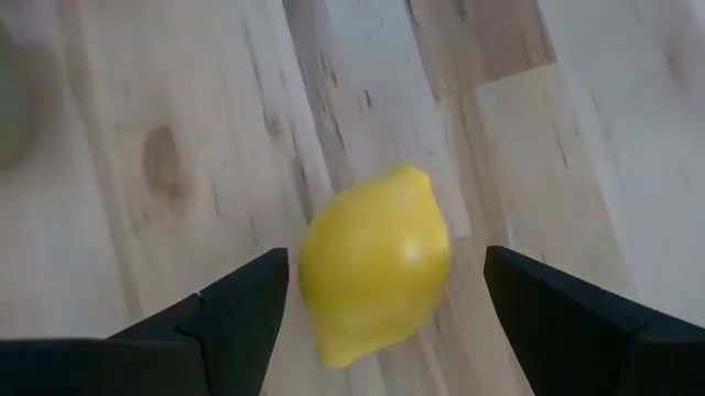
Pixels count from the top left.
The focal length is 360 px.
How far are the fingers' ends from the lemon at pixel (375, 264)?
1.6 centimeters
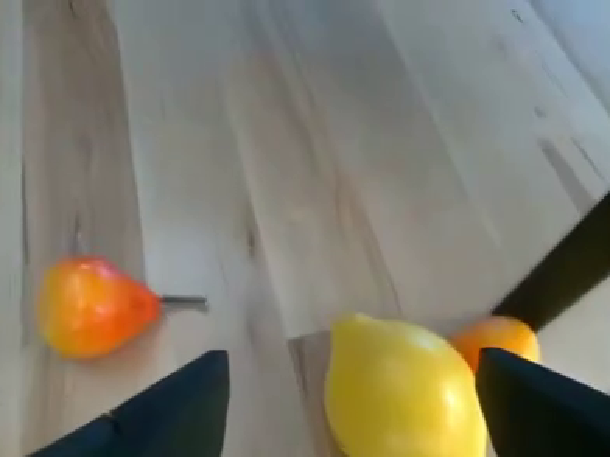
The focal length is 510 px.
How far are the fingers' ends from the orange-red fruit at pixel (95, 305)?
9.0 centimeters
